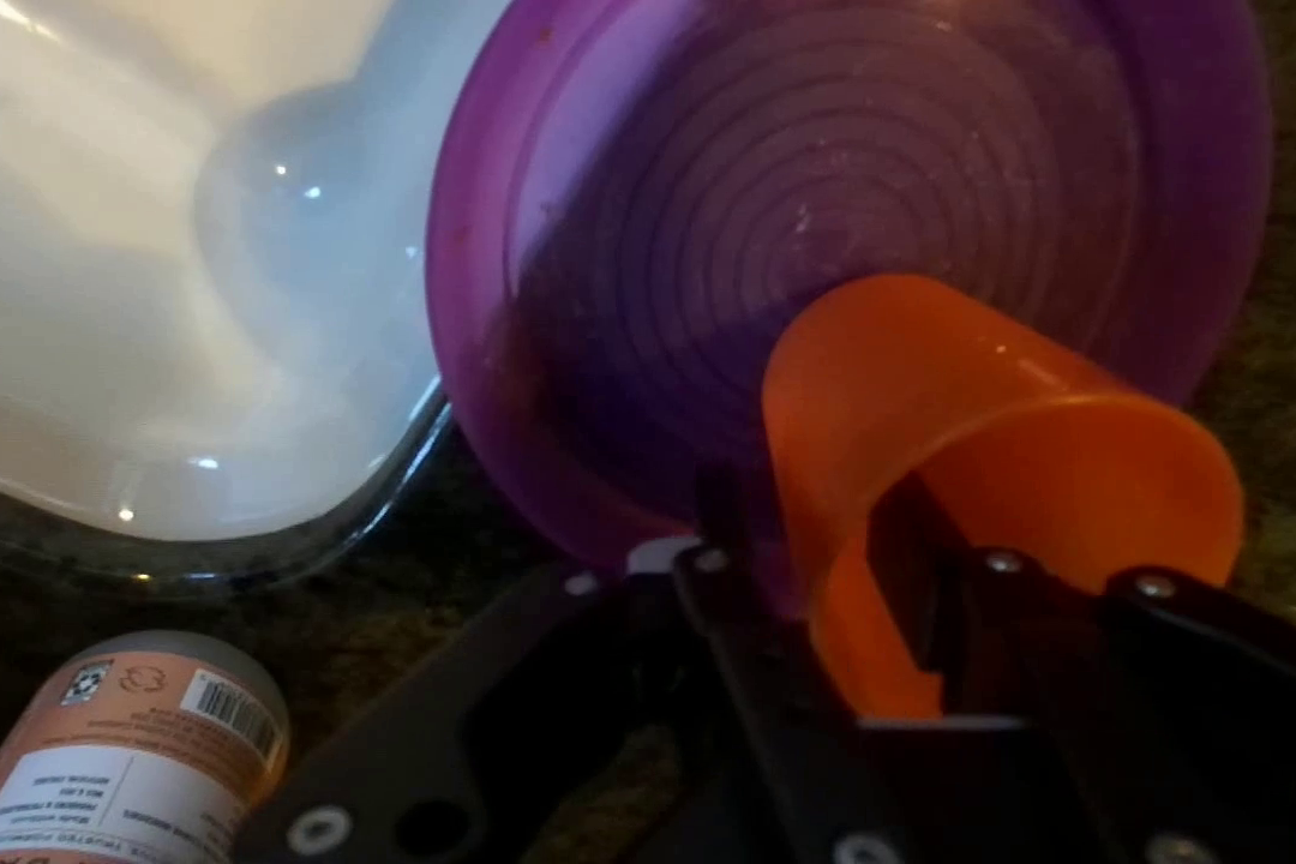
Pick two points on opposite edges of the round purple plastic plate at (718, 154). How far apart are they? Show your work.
Actual size ≈ 18.8 cm
Edge pixels: (427, 283), (1246, 283)
Size in the image = 1246 - 427 = 819 px
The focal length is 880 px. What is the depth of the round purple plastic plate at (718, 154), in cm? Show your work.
Distance from the camera = focal length · actual size / size in the image = 880 · 18.8 / 819 = 20.2 cm
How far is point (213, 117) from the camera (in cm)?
20.1
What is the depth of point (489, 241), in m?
0.19
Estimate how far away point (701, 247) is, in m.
0.20
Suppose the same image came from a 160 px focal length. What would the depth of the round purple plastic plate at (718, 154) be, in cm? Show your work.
Distance from the camera = focal length · actual size / size in the image = 160 · 18.8 / 819 = 3.7 cm
